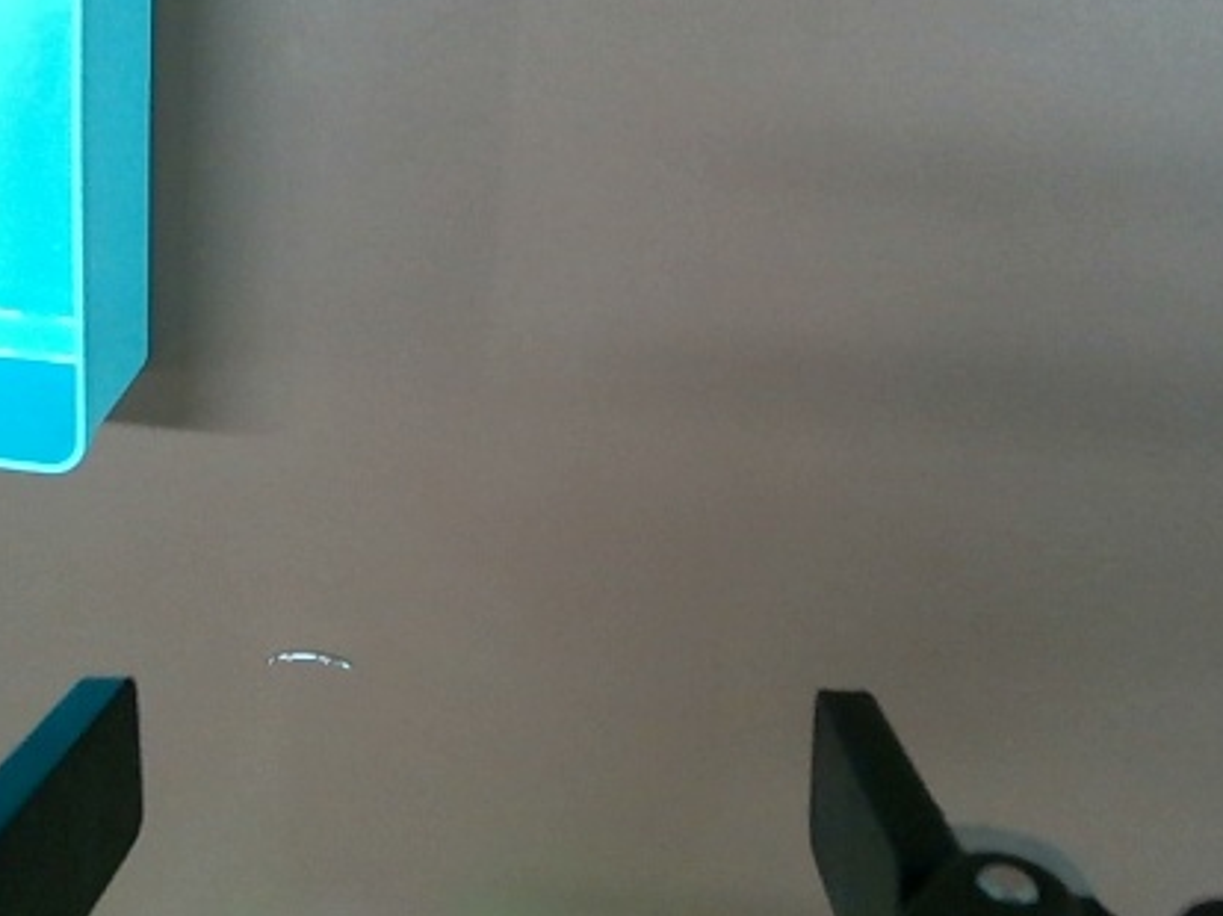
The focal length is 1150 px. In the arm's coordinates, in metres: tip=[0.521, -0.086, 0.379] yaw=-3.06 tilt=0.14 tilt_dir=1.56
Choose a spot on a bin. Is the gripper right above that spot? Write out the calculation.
Bin: at (116, 42)
Where the gripper would land: (538, 264)
Error right in the image ≈ -0.169 m
Error up in the image ≈ 0.105 m
Image right, in the arm's axes = (cos(yaw), sin(yaw)) = (cos(-3.06), sin(-3.06)) = (-0.997, -0.082)
Image up, in the arm's axes = (-sin(yaw), cos(yaw)) = (0.082, -0.997)
Move = error right × image right + error up × image up = -0.169 × (-0.997, -0.082) + 0.105 × (0.082, -0.997) = (0.177, -0.091) m
New position = tip + move = (0.521, -0.086) + (0.177, -0.091) = (0.698, -0.177) m
Distance to move = √(0.177² + (-0.091)²) = 0.199 m
Lined up (within 0.02 m)? 0.199 ≥ 0.02, so no
